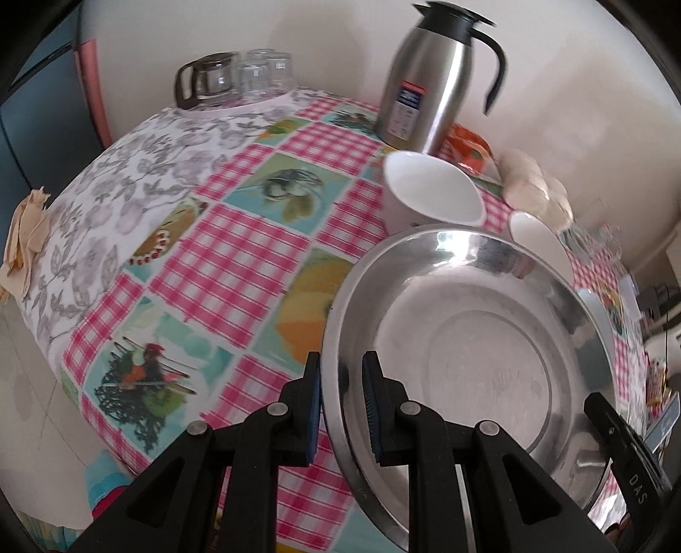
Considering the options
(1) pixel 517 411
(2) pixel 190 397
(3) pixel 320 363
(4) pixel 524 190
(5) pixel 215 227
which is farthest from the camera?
(4) pixel 524 190

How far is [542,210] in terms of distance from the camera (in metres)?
0.317

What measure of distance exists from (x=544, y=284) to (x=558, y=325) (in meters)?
0.036

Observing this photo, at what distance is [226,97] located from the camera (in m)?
0.374

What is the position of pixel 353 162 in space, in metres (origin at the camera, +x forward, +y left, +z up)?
(0.323, -0.019, 0.177)

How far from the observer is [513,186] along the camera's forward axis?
1.027 ft

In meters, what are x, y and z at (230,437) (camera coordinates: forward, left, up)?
(0.067, 0.034, -0.045)

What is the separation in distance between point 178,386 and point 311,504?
0.435ft

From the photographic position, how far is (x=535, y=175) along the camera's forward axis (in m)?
0.292

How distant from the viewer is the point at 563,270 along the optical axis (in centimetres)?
22.8

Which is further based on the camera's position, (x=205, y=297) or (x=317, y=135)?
(x=317, y=135)

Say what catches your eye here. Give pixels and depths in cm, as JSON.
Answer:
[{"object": "steel plate", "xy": [468, 340], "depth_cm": 15.1}, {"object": "checked tablecloth", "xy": [238, 255], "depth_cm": 23.0}]

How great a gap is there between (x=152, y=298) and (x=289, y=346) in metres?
0.139

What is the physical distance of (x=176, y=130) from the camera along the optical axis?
333 millimetres

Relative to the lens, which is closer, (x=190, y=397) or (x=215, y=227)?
(x=190, y=397)

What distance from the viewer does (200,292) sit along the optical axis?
0.681 ft

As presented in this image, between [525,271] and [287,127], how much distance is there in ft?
1.249

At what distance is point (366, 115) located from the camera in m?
0.415
